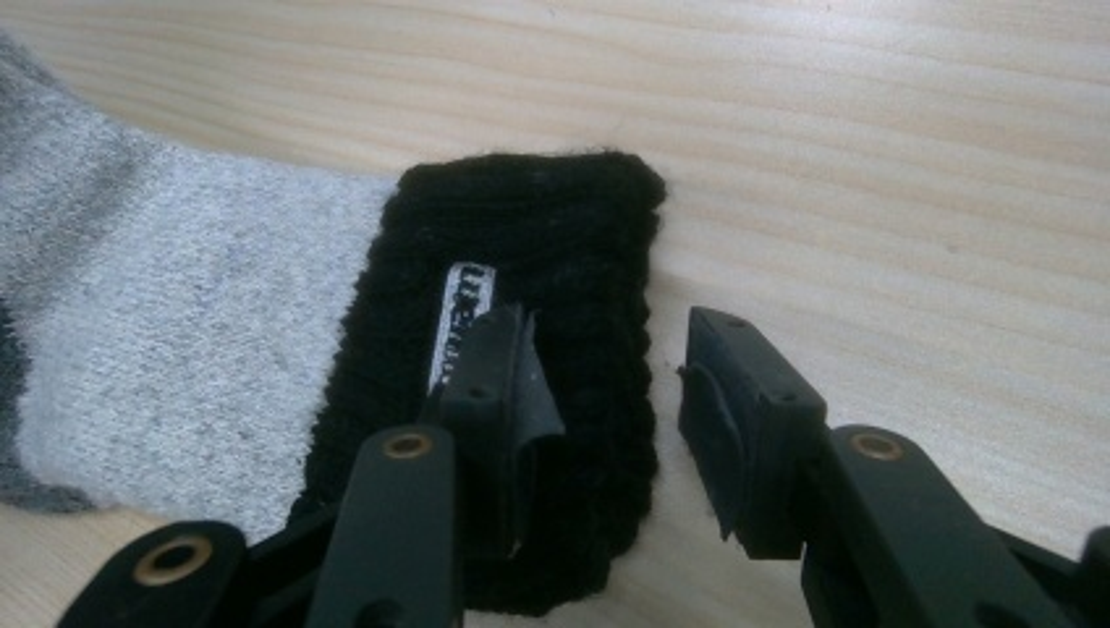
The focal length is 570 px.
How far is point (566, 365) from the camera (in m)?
0.09
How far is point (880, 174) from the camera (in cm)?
13.4
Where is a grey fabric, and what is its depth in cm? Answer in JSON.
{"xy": [181, 252], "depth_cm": 17.0}
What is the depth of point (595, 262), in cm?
9.7
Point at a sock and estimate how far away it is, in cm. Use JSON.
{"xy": [221, 338], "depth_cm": 15.8}
